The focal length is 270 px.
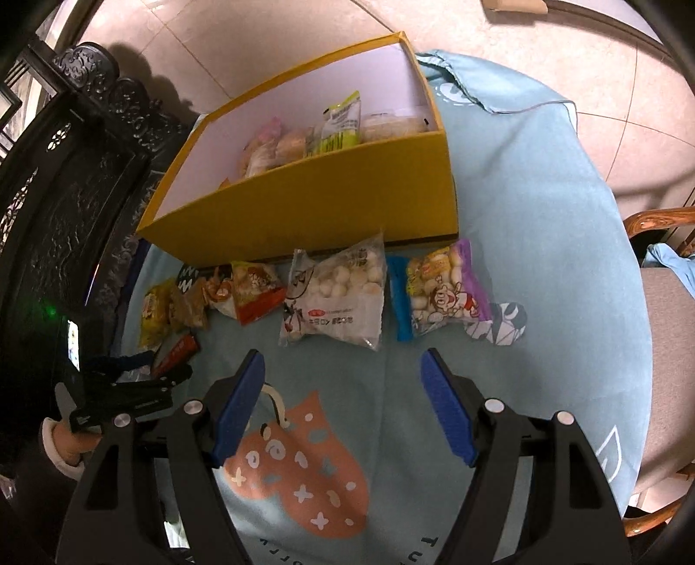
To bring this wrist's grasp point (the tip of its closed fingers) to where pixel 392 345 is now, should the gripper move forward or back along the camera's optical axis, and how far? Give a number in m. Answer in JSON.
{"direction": "forward", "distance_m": 0.073}

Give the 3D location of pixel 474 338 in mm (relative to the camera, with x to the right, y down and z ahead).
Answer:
(95, 39, 176)

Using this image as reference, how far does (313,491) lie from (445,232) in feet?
0.793

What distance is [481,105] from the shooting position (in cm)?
26.2

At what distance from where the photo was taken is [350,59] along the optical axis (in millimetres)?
240

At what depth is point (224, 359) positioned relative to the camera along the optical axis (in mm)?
267

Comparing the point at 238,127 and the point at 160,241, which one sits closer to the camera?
the point at 160,241

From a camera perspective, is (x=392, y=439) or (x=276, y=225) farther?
(x=276, y=225)

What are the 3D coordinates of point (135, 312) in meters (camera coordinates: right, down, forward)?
(-0.377, 0.049, 0.372)

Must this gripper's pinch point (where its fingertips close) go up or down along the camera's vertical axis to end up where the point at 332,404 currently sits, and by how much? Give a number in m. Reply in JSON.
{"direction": "down", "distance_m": 0.061}

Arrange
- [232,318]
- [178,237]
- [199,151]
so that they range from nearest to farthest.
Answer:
[178,237], [232,318], [199,151]

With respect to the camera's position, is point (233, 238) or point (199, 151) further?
point (199, 151)

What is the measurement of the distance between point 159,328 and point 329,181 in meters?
0.320

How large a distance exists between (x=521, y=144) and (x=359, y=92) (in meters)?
0.212

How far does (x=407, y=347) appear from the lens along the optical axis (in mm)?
197

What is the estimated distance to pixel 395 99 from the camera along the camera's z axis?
0.291 m

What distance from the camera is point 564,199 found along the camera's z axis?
0.582 ft

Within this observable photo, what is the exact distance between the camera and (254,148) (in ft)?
1.076

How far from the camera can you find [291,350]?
0.237 meters

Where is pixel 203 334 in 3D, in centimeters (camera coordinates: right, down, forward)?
(-17.6, 6.1, 29.6)

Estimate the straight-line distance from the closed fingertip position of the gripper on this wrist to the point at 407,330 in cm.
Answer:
8.0

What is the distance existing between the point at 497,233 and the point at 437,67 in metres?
0.281

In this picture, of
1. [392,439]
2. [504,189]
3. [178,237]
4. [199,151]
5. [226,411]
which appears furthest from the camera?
[199,151]

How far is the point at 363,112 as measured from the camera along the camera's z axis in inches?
12.51

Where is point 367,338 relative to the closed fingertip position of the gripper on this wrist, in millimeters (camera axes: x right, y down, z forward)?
(14, -1, 48)

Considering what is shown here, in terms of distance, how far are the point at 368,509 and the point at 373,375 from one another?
114mm

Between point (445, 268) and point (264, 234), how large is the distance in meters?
0.154
